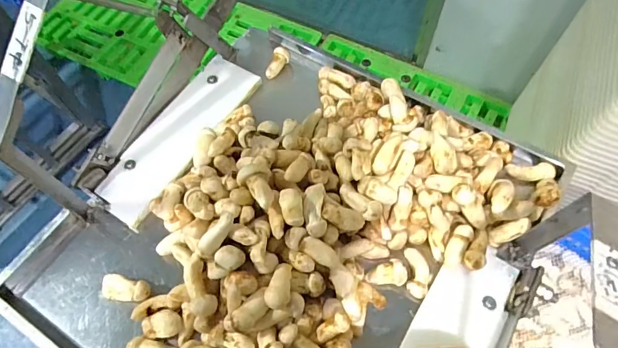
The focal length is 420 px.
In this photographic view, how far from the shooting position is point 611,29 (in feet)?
2.773

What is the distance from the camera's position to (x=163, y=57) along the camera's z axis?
0.623m

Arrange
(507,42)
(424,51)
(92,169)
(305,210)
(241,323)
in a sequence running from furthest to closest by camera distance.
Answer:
(424,51), (507,42), (92,169), (305,210), (241,323)

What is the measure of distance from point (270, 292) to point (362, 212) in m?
0.154

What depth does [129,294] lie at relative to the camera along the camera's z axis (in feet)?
1.773

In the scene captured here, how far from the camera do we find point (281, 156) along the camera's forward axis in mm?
587

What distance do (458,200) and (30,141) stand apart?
1387mm

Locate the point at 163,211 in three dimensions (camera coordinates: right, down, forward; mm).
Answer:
(-202, 51, 577)

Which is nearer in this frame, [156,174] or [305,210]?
[305,210]

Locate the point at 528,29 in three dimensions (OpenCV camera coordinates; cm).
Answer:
(70.2, -46.3, 133.3)

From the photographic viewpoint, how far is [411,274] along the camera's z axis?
556 mm

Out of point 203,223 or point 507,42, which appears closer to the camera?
point 203,223

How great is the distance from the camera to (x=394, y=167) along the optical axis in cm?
56.8

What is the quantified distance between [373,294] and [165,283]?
28.2cm

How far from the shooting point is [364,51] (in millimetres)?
1659

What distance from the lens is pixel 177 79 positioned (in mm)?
677

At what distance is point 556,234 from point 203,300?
41.8 centimetres

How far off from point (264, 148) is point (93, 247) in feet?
0.927

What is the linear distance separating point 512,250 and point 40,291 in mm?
653

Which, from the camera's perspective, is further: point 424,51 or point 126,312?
point 424,51

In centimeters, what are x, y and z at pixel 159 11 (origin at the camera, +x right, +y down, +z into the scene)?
(-20.9, -22.8, 58.3)

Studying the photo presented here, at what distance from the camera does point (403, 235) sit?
568 millimetres

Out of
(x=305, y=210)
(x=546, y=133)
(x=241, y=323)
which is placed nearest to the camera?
(x=241, y=323)
